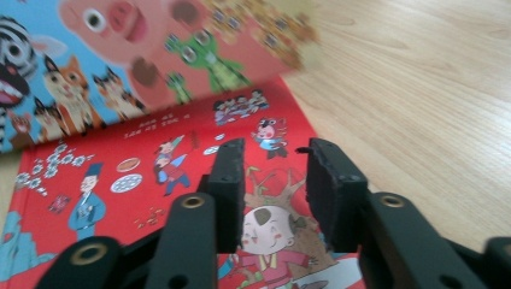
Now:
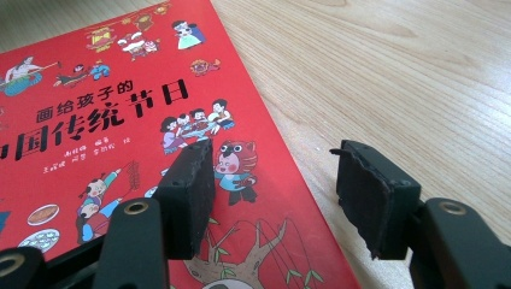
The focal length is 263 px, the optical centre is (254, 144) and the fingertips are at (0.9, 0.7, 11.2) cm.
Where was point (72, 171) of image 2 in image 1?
[147, 136]
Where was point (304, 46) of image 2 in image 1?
[320, 54]
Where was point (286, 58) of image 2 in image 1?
[306, 62]
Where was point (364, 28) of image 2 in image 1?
[368, 41]
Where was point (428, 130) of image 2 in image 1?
[416, 115]
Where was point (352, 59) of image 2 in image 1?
[358, 64]
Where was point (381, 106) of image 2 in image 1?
[380, 98]
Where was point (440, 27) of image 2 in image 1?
[428, 41]
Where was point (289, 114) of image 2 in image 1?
[310, 103]
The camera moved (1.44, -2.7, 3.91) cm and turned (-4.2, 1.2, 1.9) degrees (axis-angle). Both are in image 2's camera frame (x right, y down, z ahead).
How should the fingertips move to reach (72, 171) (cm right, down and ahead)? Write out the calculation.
Same point in image 1: (147, 136)
Lens distortion: small
With the camera's turn undone = (147, 136) rotated by (4.2, -1.2, -1.9) degrees = (139, 120)
Disparity in x = 139 − 72 = 67 px
Pixels from centre = 139 − 254 = -115 px
Depth = (focal length × move right − pixels from centre × move ahead) / disparity = (263 × 1.44 − (-115) × 3.91) / 67 = (378.72 − (-449.65)) / 67 = 828.37 / 67 = 12.4 cm
Right of the camera = (x − centre x) × depth / focal length = (72 − 254) × 12.4 / 263 = -8.6 cm
Down from the camera = (y − centre y) × depth / focal length = (171 − 144) × 12.4 / 263 = 1.3 cm
From the fingertips = (right, down, depth) − fingertips = (-8.6, 1.3, 12.4) − (0.9, 0.7, 11.2) = (-9.5, 0.6, 1.2) cm
Between the fingers? no
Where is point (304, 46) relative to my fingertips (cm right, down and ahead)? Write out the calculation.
Same point in image 1: (320, 54)
Lens distortion: small
With the camera's turn undone = (320, 54) rotated by (4.2, -1.2, -1.9) degrees = (313, 30)
Disparity in y = 30 − 46 = -16 px
Pixels from centre = 30 − 144 = -114 px
Depth = (focal length × move down − pixels from centre × move ahead) / disparity = (263 × (-2.7) − (-114) × 3.91) / (-16) = (-710.1 − (-445.74)) / (-16) = -264.36 / (-16) = 16.5 cm
Right of the camera = (x − centre x) × depth / focal length = (304 − 254) × 16.5 / 263 = 3.1 cm
Down from the camera = (y − centre y) × depth / focal length = (46 − 144) × 16.5 / 263 = -6.1 cm
From the fingertips = (right, down, depth) − fingertips = (3.1, -6.1, 16.5) − (0.9, 0.7, 11.2) = (2.2, -6.8, 5.3) cm
Between the fingers? no
